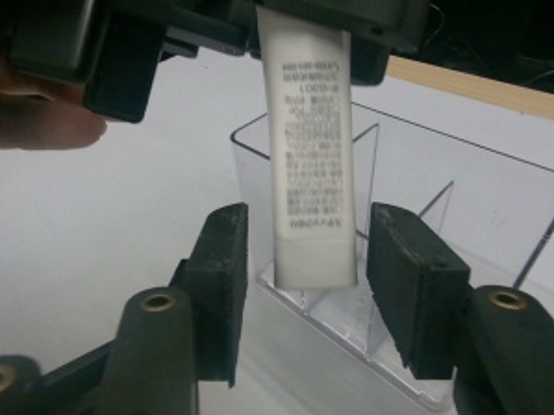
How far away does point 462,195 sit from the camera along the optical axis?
0.18 m

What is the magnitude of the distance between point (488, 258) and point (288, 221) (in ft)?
0.47

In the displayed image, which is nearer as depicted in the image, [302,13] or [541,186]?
[302,13]

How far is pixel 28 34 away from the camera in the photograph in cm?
6.7

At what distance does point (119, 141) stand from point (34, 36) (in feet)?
1.11

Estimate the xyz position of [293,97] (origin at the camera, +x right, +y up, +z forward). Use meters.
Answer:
(0.003, 0.021, 0.078)

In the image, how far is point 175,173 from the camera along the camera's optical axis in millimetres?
340

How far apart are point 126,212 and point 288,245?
25.4cm

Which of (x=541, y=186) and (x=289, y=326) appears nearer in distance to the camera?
(x=541, y=186)

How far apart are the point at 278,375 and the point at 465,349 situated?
135 mm

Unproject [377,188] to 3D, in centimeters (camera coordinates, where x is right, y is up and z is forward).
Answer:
(5.3, 1.0, 21.4)

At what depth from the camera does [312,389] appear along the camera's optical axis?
194 mm

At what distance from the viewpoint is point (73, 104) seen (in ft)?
0.37

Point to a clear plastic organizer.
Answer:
[482,208]

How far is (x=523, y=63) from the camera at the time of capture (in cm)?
159.5

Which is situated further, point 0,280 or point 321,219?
point 0,280

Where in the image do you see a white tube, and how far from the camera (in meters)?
(310, 176), 0.080 meters

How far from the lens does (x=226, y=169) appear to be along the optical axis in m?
0.34

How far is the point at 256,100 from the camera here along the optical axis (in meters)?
0.43
